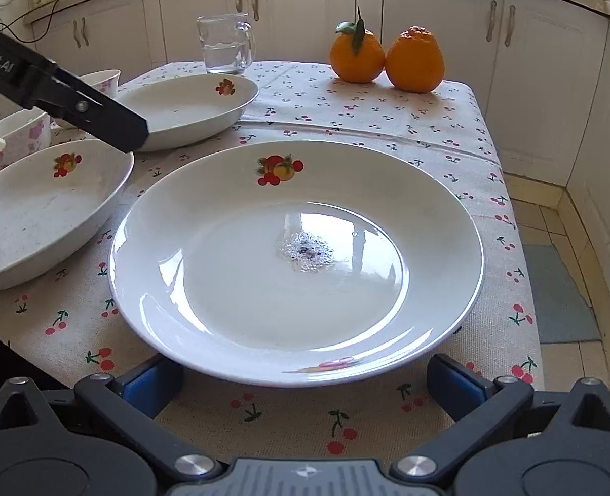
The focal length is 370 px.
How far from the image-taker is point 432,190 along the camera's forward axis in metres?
0.208

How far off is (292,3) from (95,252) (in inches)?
47.42

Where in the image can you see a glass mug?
[223,43]

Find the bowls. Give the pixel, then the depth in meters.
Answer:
[23,134], 0.294 meters

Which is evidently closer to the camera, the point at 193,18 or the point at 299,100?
the point at 299,100

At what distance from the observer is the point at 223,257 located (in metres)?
0.205

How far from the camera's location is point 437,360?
118mm

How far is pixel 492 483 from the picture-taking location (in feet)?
0.151

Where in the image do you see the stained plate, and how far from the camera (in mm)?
[297, 258], 202 mm

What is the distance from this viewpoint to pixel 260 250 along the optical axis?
20.9 cm

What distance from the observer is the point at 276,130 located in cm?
35.6

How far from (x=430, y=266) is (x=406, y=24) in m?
1.150

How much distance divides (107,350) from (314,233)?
0.129 metres

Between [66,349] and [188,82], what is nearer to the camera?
[66,349]

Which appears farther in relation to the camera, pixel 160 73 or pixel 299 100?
pixel 160 73

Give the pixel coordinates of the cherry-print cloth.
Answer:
(370, 119)

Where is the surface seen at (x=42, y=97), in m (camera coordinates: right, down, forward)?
(-0.104, -0.061, 0.115)

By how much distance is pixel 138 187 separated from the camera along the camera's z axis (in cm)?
27.5

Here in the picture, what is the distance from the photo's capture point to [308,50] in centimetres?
118.4

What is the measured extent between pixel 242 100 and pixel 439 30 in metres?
0.965

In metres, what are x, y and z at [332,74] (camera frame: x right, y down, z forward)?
(0.042, -0.267, 0.537)
